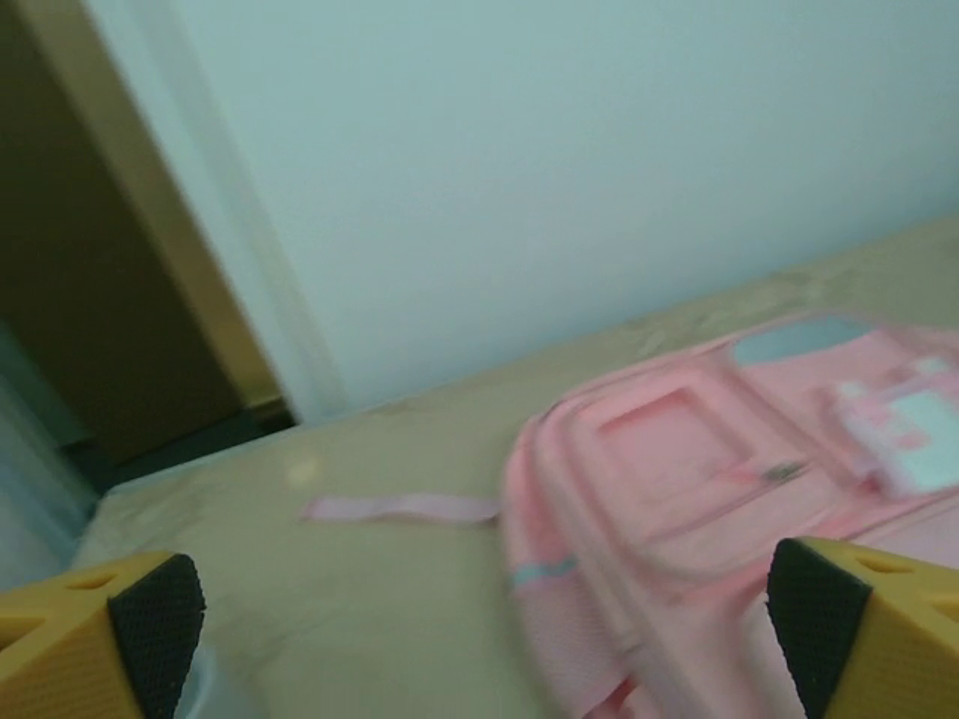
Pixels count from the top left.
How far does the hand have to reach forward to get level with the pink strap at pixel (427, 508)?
Approx. 298 millimetres
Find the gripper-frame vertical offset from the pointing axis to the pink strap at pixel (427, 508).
240 millimetres down
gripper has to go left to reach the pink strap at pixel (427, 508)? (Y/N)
Y
